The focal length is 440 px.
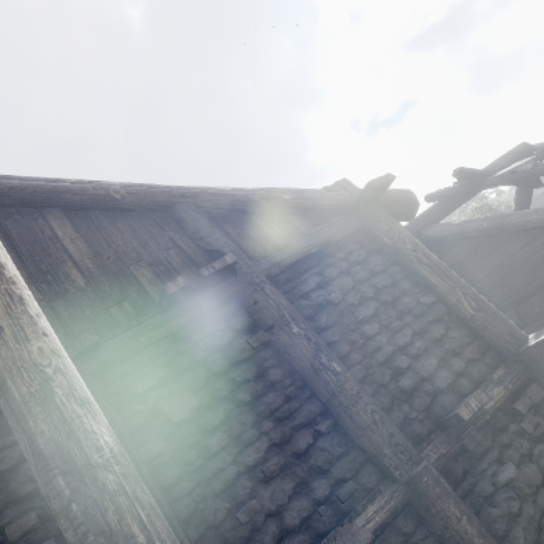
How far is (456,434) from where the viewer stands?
509 centimetres

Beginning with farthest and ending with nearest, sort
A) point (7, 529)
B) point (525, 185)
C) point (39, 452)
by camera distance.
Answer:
1. point (525, 185)
2. point (7, 529)
3. point (39, 452)

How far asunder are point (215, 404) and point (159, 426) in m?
0.63

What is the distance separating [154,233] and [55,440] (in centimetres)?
385

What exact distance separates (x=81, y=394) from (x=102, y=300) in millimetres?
2856

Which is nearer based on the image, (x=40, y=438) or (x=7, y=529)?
(x=40, y=438)

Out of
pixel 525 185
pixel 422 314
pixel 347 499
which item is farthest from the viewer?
pixel 525 185

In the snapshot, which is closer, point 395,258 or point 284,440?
point 284,440

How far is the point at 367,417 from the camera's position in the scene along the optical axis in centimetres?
487

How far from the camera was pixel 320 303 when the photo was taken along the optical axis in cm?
572

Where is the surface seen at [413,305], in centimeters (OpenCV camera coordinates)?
(190, 45, 612)

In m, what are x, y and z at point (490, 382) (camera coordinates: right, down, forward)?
(2.67, 1.35, 5.61)

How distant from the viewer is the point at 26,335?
7.98ft

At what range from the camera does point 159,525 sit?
2.16 metres

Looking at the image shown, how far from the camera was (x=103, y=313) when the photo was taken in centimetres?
499

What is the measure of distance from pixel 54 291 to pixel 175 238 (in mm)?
1620

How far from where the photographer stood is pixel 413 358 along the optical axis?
562 centimetres

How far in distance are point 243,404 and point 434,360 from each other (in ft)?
8.28

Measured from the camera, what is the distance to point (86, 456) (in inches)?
86.0

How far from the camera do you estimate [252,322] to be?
17.7 ft

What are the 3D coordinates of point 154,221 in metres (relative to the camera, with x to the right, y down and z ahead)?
(-1.60, -0.69, 5.88)

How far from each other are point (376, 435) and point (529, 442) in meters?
1.97

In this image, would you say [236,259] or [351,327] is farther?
[351,327]
